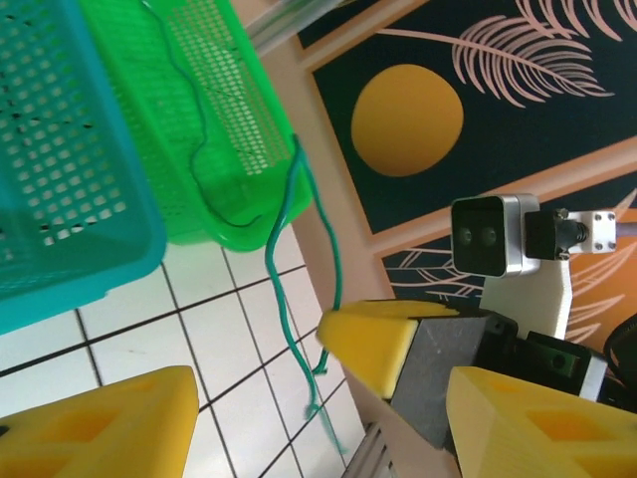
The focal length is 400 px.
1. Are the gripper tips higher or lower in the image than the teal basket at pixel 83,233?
Lower
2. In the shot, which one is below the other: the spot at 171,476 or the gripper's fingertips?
The spot at 171,476
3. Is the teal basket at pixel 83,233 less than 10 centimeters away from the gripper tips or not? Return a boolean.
False
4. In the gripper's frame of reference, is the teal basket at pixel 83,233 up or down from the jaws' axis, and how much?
Down: 5.0 centimeters
